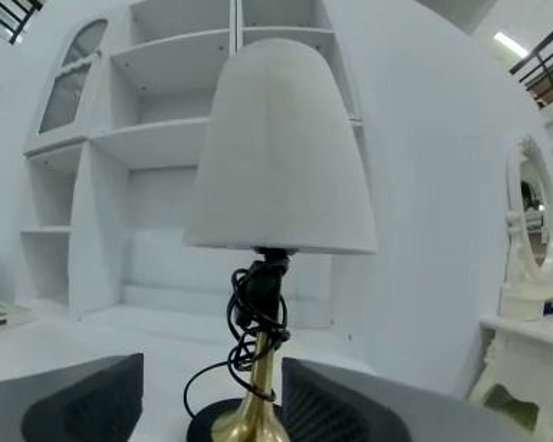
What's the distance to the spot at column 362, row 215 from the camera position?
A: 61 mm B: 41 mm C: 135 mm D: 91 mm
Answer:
C
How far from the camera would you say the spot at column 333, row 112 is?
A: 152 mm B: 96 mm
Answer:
A
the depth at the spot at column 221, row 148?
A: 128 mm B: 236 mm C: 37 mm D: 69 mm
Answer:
A
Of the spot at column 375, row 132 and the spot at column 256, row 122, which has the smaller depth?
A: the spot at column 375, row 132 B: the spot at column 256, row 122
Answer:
B
